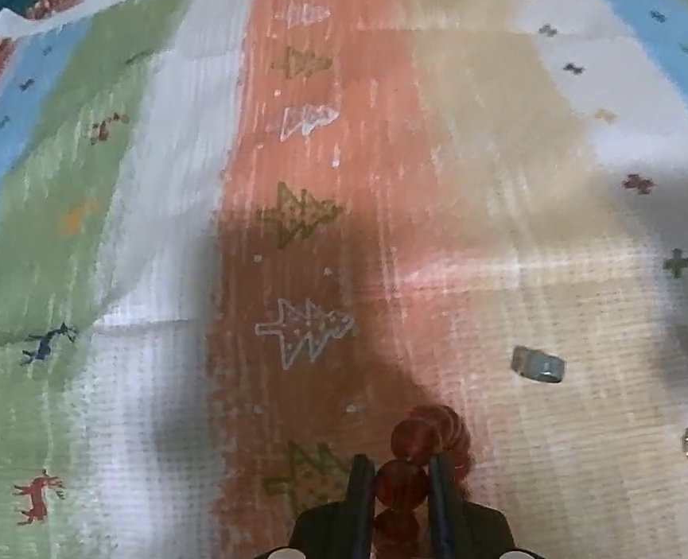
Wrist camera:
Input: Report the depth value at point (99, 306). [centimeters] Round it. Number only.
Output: 23
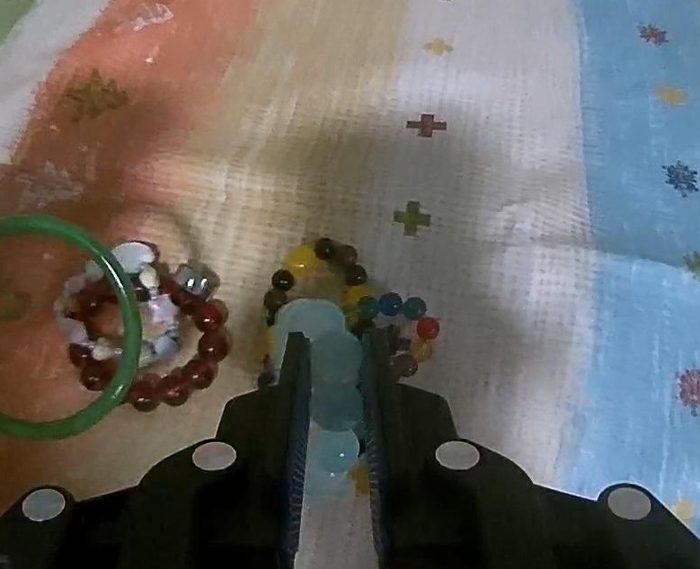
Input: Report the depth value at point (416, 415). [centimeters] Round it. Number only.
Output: 9
